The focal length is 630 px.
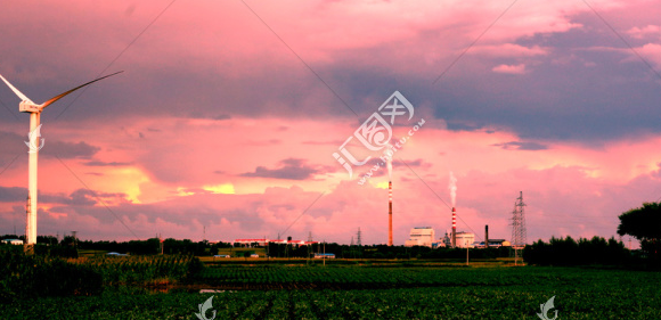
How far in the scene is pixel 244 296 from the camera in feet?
168

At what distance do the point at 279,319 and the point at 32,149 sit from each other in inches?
1494

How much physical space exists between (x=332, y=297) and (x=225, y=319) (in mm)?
15971

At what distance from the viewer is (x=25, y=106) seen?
201ft

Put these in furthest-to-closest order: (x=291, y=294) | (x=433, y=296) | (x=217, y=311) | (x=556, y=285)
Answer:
(x=556, y=285)
(x=291, y=294)
(x=433, y=296)
(x=217, y=311)

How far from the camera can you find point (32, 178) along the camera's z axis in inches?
2386

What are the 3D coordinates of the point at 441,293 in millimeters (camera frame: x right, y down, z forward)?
(8986, 10718, 50821)

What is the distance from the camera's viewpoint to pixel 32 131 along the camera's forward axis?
61.7m

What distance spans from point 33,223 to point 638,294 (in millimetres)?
53088

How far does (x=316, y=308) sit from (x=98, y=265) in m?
35.1

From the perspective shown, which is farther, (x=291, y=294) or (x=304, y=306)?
(x=291, y=294)

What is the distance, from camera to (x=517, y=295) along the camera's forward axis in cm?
4789

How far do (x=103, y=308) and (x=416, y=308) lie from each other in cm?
1970

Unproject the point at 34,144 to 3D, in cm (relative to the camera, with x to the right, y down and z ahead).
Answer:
(-2754, -155, 6152)

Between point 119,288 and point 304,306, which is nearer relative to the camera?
point 304,306

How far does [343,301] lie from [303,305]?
4.05 meters

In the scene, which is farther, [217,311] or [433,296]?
[433,296]

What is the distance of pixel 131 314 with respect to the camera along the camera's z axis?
35043 millimetres

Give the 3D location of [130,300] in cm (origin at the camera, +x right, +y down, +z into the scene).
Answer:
(-1458, 1025, 4816)

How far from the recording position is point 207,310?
38.5 metres

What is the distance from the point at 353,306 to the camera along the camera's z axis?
39764 mm

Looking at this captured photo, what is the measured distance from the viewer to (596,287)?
59576 millimetres

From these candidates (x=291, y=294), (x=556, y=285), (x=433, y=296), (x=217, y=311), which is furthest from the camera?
(x=556, y=285)
